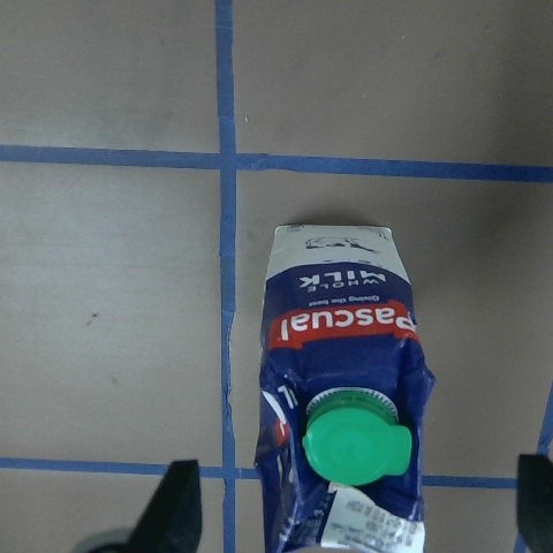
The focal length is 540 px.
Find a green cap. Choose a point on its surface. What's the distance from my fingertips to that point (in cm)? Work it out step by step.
Where the fingertips would meet: at (355, 469), depth ≈ 16.0 cm
Green cap: at (356, 447), depth ≈ 17.6 cm
Forward = object depth - fingertip depth = 17.6 - 16.0 = 1.6 cm
Right of the fingertips ≈ 0.2 cm
Down from the fingertips ≈ -0.1 cm
Distance = sqrt(forward^2 + right^2 + down^2) = sqrt(1.6^2 + 0.2^2 + (-0.1)^2) = 1.6 cm
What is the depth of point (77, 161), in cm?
33.6
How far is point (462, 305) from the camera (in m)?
0.368
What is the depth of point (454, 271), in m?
0.359
